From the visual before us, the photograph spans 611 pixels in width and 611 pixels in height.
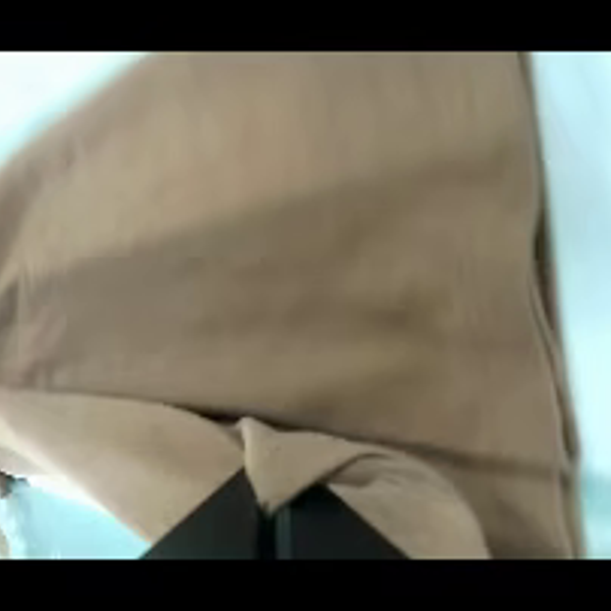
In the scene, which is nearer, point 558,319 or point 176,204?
point 558,319

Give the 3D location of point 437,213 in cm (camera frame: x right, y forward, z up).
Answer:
(4.0, 21.6, 2.8)

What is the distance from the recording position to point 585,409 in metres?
0.20

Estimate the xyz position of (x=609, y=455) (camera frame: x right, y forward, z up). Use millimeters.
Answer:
(83, 194, -41)

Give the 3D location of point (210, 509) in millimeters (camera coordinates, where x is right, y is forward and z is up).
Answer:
(-21, 151, -46)

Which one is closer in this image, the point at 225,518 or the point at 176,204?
the point at 225,518

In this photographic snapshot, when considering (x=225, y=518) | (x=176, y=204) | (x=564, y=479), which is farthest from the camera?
(x=176, y=204)

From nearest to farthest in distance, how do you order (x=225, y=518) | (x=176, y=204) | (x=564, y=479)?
(x=225, y=518) < (x=564, y=479) < (x=176, y=204)

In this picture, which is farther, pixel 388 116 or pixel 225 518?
pixel 388 116

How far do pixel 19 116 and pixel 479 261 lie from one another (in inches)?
10.55

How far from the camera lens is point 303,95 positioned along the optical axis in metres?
0.23

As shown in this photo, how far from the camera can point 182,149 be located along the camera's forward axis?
0.915ft

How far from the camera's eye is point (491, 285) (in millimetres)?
210

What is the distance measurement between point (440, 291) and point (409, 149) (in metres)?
0.04

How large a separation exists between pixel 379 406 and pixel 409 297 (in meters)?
0.04

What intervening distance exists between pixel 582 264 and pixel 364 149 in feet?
0.25

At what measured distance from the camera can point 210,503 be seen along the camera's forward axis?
0.508ft

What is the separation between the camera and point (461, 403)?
0.730ft

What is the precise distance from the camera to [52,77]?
33.4 cm

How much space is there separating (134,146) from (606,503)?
225 millimetres

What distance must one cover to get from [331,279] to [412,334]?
36 millimetres

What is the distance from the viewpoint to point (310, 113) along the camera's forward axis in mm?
235

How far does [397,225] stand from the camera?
0.23 m
